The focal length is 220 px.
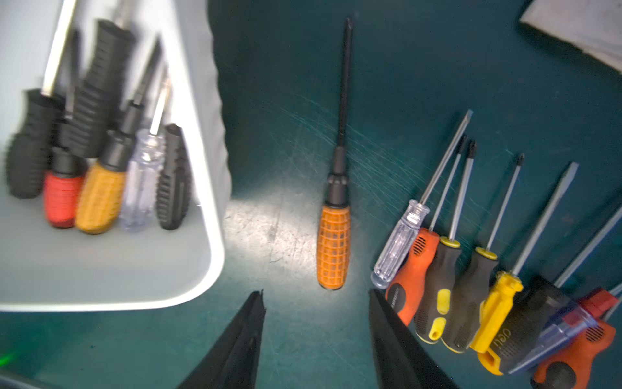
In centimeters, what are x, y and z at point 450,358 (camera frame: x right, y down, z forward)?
(13.7, 15.3, 21.1)

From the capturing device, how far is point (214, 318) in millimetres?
213

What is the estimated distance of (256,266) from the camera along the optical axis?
19.5 centimetres

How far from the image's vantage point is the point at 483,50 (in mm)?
145

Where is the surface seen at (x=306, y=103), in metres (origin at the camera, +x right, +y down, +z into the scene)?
(-0.002, -0.058, 0.158)

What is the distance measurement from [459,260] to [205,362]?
0.20 metres

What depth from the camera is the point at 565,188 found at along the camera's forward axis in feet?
0.53

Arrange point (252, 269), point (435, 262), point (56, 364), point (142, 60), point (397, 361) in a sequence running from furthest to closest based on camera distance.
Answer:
point (56, 364) → point (252, 269) → point (435, 262) → point (142, 60) → point (397, 361)

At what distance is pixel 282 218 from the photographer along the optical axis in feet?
0.59

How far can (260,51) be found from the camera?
0.496 feet

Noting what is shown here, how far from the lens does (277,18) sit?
14.6 centimetres

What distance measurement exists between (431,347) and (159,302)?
234mm

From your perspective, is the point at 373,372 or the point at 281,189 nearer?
the point at 281,189

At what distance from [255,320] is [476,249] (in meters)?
0.17

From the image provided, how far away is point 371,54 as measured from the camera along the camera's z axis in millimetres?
148

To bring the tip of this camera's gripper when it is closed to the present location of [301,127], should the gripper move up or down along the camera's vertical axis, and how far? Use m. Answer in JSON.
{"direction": "up", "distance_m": 0.094}

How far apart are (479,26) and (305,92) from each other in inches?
4.73

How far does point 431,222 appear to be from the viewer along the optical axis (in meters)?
0.17

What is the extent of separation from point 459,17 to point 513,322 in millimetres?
219

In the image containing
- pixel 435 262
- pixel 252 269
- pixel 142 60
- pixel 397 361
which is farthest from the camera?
pixel 252 269

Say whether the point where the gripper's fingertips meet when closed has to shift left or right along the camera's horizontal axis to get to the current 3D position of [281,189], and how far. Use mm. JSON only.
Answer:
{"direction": "left", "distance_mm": 28}

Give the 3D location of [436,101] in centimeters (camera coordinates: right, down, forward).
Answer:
(9.0, -5.8, 15.4)

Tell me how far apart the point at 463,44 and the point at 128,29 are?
214mm

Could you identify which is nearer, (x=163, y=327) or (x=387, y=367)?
(x=387, y=367)

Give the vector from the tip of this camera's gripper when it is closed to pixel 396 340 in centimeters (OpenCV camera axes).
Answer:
(2.3, -0.5, -2.3)

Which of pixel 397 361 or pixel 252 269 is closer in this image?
pixel 397 361

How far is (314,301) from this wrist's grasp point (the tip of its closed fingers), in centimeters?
11.7
